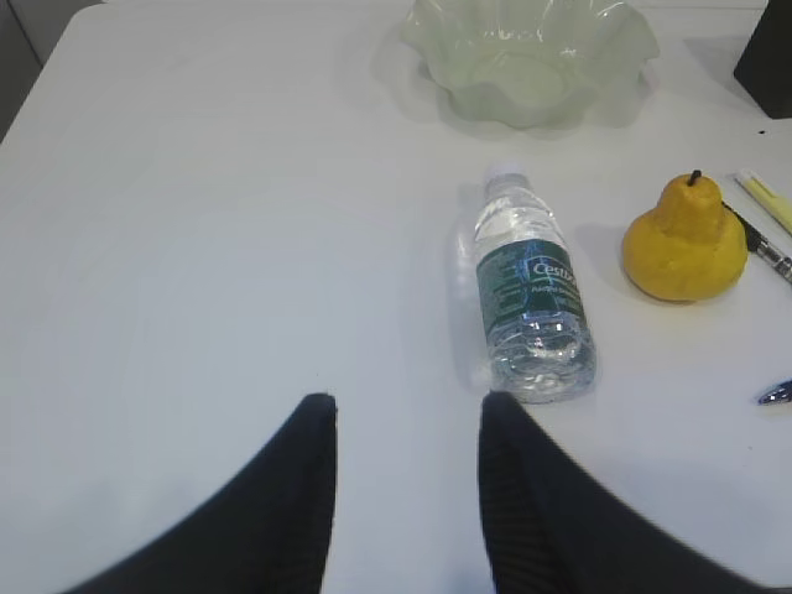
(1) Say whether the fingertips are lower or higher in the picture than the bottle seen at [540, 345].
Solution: lower
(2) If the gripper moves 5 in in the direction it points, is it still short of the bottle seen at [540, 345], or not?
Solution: yes
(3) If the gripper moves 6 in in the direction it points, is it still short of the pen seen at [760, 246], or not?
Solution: yes
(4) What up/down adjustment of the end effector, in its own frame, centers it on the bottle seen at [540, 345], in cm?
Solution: down by 8.0 cm
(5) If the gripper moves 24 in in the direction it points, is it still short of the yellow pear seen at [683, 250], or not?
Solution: no
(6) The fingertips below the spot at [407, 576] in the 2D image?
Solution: no
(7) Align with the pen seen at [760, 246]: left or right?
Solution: right
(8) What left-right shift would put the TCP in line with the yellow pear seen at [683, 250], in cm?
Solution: right by 17.3 cm
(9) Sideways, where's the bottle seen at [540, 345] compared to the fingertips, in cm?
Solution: right by 7.4 cm
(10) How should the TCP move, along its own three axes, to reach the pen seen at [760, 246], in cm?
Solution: right by 25.7 cm, down by 6.5 cm, forward by 32.0 cm
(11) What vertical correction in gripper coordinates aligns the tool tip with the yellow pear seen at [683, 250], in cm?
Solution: down by 4.7 cm
